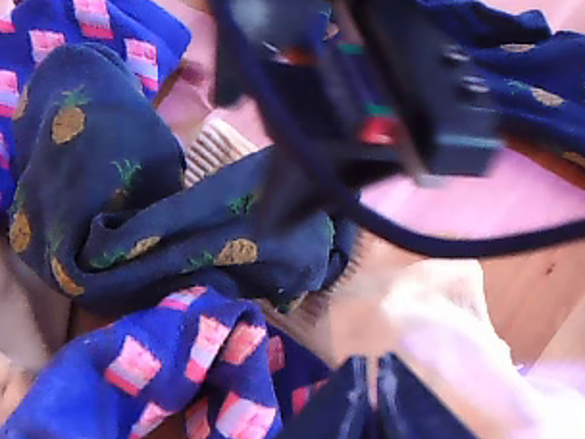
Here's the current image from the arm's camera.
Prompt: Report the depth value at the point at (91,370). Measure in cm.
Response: 28.0 centimeters

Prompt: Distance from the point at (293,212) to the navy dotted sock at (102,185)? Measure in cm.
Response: 7.3 centimeters

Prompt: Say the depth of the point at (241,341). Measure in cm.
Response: 29.2 centimeters

